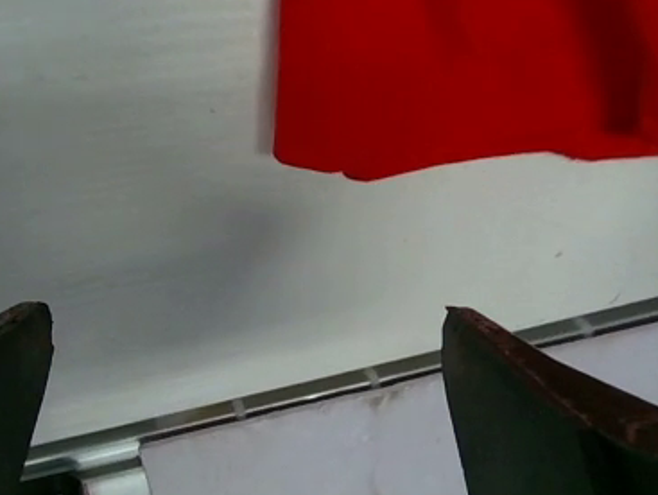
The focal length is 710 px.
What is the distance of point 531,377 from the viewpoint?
0.341 ft

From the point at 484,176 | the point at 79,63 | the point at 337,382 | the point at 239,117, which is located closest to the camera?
the point at 79,63

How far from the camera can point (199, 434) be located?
0.830ft

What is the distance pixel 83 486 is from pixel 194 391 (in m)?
0.060

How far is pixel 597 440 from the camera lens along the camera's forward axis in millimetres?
82

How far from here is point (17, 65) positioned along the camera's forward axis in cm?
16.2

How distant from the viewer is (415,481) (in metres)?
0.326

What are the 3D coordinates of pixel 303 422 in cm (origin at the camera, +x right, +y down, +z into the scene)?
(-1.0, 6.7, 27.0)

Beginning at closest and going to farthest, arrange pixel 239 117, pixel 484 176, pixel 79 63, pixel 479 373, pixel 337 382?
pixel 479 373 → pixel 79 63 → pixel 239 117 → pixel 484 176 → pixel 337 382

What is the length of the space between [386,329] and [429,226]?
0.045 meters

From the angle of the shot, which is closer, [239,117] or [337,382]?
[239,117]

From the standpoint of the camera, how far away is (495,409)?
117mm

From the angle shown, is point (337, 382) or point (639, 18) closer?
point (639, 18)

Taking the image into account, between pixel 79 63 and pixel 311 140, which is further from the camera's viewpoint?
pixel 311 140

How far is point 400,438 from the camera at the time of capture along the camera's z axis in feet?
0.984

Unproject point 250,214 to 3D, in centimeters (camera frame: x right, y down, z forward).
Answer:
(-2.4, -1.0, 21.1)

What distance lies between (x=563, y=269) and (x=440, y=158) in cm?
8.7

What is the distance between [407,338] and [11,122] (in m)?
0.162

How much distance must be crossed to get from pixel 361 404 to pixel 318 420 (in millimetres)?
18

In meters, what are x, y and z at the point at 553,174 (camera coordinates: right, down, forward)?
(0.075, -0.025, 0.245)

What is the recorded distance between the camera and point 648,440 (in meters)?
0.081

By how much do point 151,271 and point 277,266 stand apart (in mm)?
40

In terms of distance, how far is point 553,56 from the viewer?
0.687 ft
